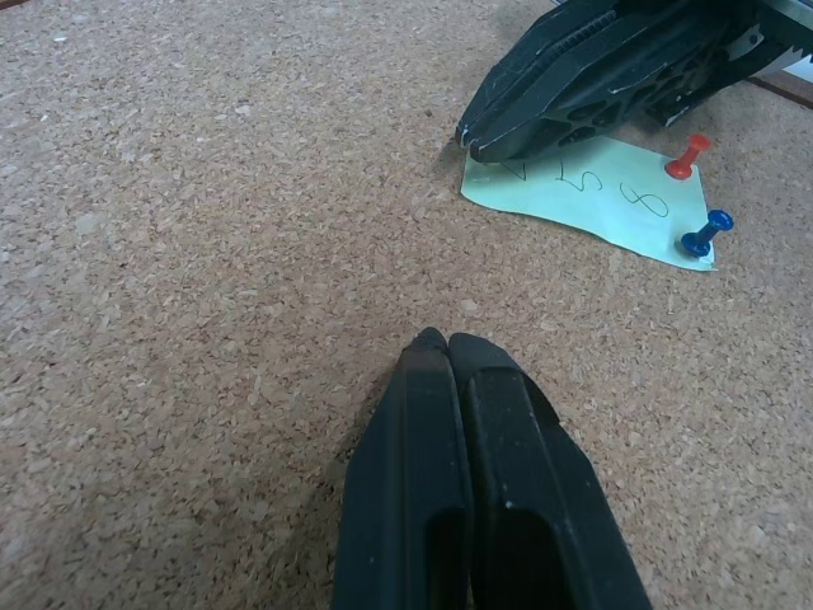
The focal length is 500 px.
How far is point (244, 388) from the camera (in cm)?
9.7
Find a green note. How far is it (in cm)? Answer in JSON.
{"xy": [597, 191], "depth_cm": 14.9}
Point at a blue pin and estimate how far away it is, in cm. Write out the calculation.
Position in the image: (701, 237)
Opposite edges: (687, 253), (727, 213)
Span in pixels = √((727 - 687)² + (253 - 213)²) = 57 px
Real span ≈ 1.4 cm
Distance from the camera = focal length · real span / span in pixels = 500 · 1.4 / 57 = 12.3 cm
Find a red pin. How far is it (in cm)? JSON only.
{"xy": [686, 155], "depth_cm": 15.6}
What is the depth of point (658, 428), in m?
0.109
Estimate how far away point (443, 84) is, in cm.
16.7
